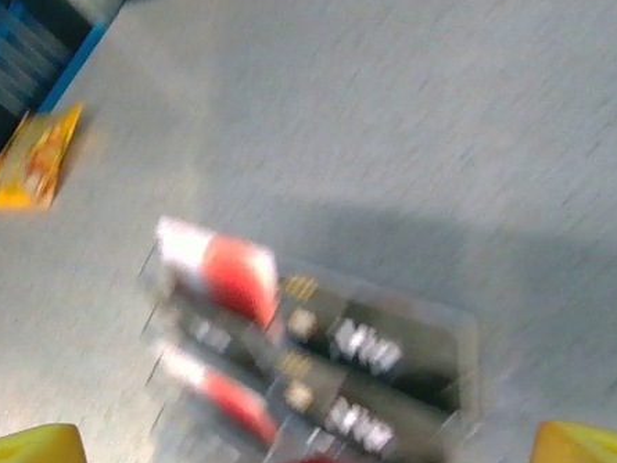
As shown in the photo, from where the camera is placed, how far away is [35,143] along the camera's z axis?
62.8 cm

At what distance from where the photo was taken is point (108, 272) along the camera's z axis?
0.476 metres

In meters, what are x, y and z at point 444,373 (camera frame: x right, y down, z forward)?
(0.045, 0.047, 0.178)

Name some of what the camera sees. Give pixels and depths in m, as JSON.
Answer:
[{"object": "credit cards", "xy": [311, 355], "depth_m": 0.224}]

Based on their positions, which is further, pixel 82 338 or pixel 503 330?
pixel 82 338

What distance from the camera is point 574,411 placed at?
0.243 metres

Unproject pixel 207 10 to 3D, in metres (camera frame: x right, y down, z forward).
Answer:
(-0.121, -0.264, 0.653)

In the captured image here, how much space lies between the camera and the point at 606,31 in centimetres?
34.6

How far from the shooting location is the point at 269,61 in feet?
1.718

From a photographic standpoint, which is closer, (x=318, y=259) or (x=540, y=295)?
(x=540, y=295)

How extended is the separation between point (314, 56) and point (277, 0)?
127 millimetres

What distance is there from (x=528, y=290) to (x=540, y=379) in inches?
1.87

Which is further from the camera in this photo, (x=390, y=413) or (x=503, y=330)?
(x=503, y=330)

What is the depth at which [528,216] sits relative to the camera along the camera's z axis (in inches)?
12.01

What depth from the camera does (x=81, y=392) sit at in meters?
0.413

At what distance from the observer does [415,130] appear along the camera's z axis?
0.382 metres

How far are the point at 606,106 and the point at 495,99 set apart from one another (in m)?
0.068

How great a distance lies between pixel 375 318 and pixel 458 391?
0.037 m
